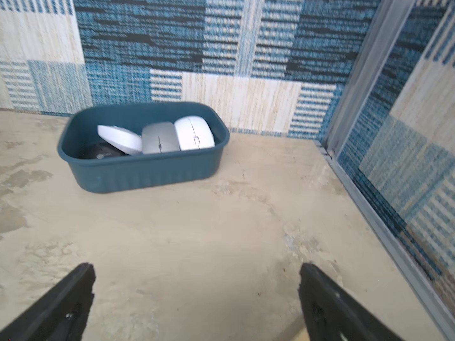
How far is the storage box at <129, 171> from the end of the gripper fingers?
Approx. 22.5 centimeters.
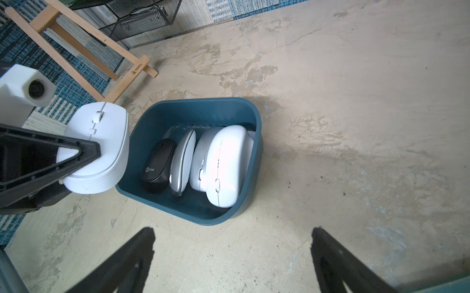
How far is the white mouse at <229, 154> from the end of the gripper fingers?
Approx. 12.7 centimeters.
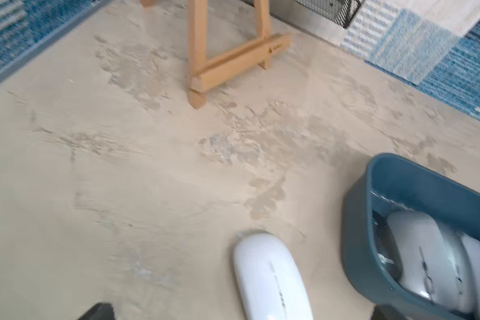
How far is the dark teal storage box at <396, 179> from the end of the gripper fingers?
Approx. 31.4 centimeters.
